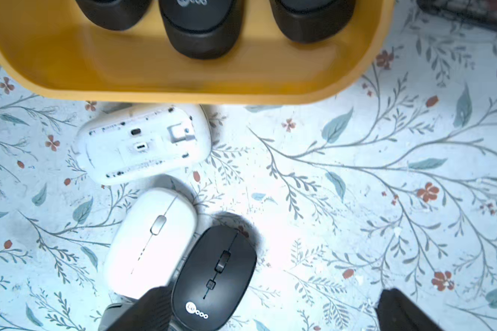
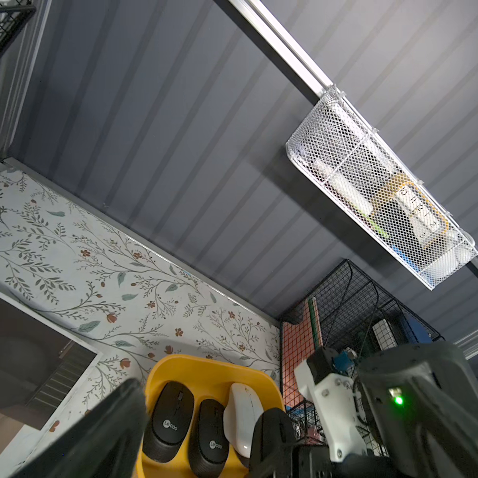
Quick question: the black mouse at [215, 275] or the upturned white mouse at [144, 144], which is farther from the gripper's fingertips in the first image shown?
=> the upturned white mouse
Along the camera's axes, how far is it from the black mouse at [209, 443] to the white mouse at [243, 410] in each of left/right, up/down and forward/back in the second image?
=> right 4.5 cm / up 2.0 cm / forward 4.0 cm
